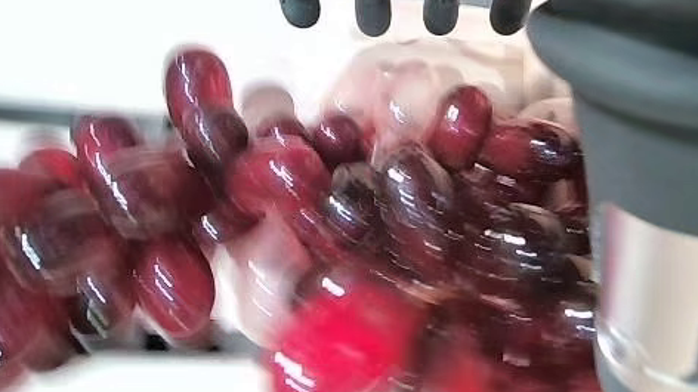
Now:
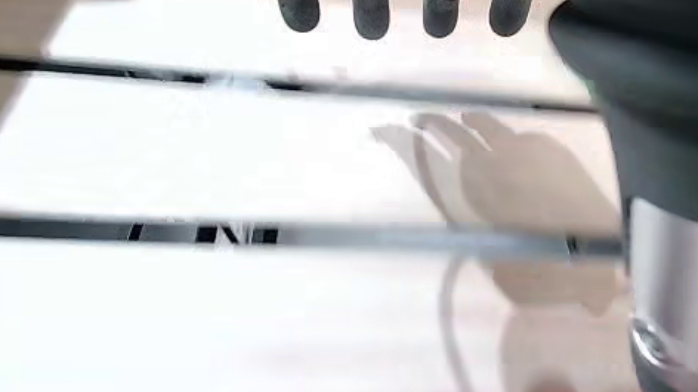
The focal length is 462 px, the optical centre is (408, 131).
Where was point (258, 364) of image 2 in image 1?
[156, 55]
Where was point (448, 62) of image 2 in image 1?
out of view
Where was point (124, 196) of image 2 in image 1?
out of view
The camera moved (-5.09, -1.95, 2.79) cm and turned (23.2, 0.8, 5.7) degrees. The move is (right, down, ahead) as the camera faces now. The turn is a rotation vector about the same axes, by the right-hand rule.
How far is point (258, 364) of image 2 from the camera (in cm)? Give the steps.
In image 1: (156, 55)
Lens distortion: small
Corrected for the turn = (156, 55) rotated by (-23.2, -0.8, -5.7) degrees = (143, 272)
Disparity in x = 143 - 258 = -115 px
Pixels from centre = 143 - 408 = -265 px
Depth = (focal length * move right - pixels from centre * move ahead) / disparity = (462 * (-5.09) - (-265) * 2.79) / (-115) = (-2351.58 - (-739.35)) / (-115) = -1612.23 / (-115) = 14.0 cm
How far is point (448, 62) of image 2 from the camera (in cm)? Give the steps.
In image 1: out of view, so can't triangulate
Depth ~ 24.0 cm
